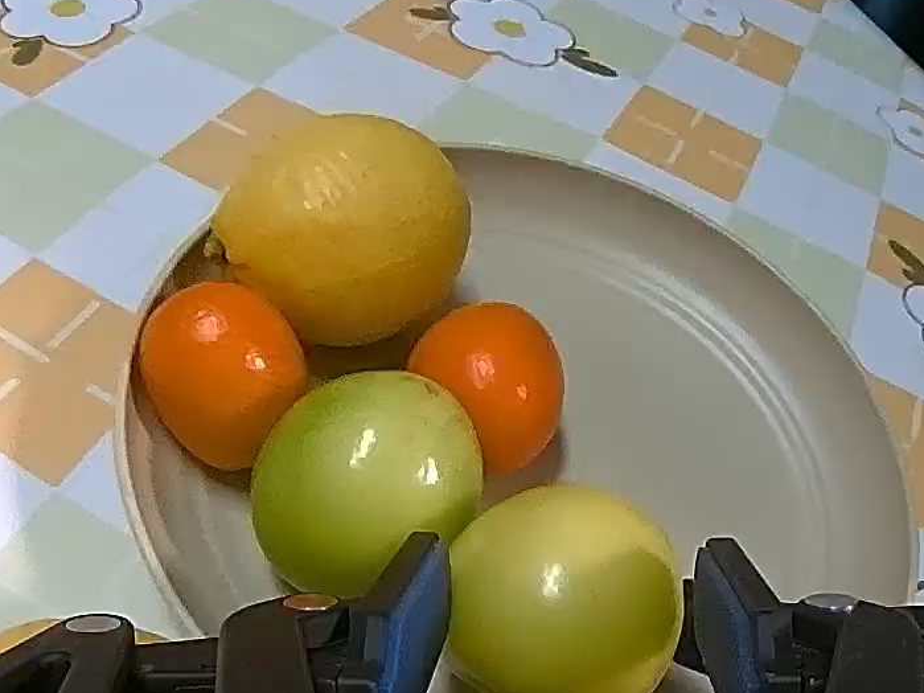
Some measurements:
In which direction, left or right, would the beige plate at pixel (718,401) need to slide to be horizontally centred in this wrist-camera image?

Left

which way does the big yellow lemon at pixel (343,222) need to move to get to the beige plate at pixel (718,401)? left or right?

Right

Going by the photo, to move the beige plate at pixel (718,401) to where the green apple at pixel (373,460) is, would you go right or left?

Left

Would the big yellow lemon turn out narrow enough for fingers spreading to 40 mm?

No

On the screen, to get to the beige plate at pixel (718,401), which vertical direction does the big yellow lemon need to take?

Down

